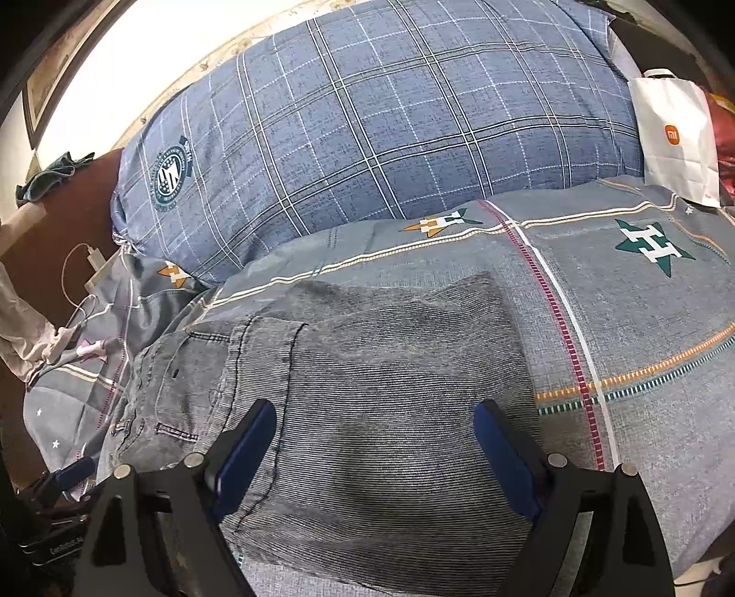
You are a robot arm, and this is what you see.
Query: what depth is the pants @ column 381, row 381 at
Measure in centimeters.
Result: around 17.3 centimeters
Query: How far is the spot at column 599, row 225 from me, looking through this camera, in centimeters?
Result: around 23.3 centimeters
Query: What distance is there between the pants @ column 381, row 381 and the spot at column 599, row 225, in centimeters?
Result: around 30.4 centimeters
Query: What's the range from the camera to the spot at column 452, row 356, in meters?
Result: around 0.168 meters
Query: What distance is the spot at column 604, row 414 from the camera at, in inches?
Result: around 4.8 inches
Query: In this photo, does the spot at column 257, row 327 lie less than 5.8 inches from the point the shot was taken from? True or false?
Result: false
